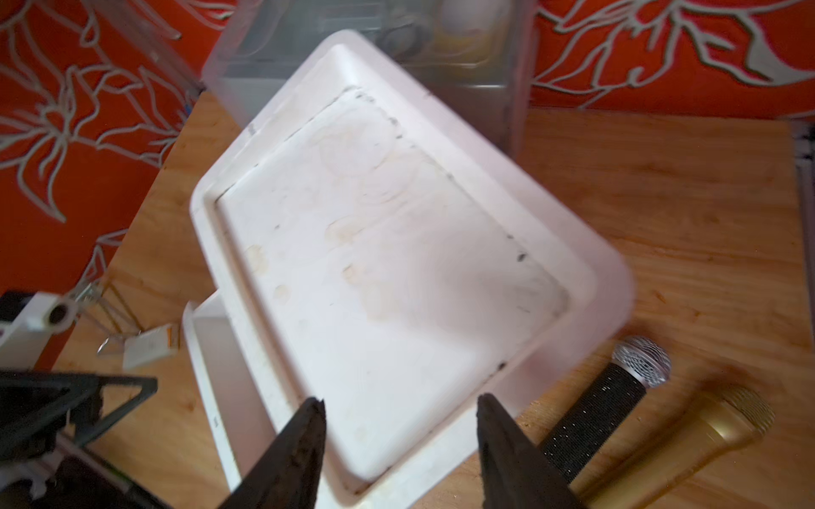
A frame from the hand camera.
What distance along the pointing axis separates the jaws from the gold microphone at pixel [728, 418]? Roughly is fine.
Depth-wise, along the approach, the gold microphone at pixel [728, 418] lies in front of the fingers by 5 inches.

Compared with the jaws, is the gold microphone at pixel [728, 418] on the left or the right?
To grasp the gold microphone at pixel [728, 418], the jaws have to slide right.

